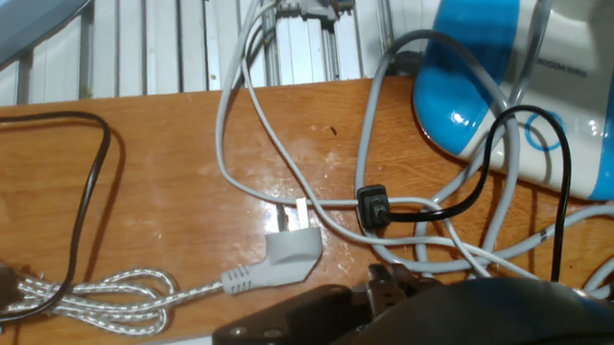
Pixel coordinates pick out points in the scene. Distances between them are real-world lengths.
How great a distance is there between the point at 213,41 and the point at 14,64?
0.15 metres

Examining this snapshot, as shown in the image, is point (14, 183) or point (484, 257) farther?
point (14, 183)

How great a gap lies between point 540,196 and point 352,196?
0.13m

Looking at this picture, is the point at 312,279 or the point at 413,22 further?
the point at 413,22

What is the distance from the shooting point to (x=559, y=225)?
261mm

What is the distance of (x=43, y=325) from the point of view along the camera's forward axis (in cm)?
28.2

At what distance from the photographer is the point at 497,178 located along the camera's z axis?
1.014ft

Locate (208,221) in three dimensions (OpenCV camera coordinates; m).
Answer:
(-0.072, 0.033, 0.300)

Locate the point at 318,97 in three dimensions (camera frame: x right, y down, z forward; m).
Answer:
(0.004, -0.057, 0.320)

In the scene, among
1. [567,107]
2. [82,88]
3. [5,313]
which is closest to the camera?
[5,313]

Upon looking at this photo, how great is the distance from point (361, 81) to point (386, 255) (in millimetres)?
130

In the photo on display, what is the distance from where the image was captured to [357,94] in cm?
32.1

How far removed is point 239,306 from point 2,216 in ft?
0.57

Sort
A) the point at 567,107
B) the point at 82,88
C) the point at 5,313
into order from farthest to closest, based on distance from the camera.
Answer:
1. the point at 82,88
2. the point at 567,107
3. the point at 5,313

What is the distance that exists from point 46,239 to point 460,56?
304 mm

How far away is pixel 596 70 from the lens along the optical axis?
0.29m

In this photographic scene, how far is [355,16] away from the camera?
33.9 cm

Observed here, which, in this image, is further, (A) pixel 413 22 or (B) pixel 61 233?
(A) pixel 413 22

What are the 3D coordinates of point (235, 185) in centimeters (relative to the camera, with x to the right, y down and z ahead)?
(-5.4, 0.8, 30.3)

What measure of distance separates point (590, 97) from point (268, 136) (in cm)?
21.9

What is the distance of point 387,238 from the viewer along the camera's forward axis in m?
0.30

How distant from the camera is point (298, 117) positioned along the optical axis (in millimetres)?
317

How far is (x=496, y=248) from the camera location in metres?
0.30
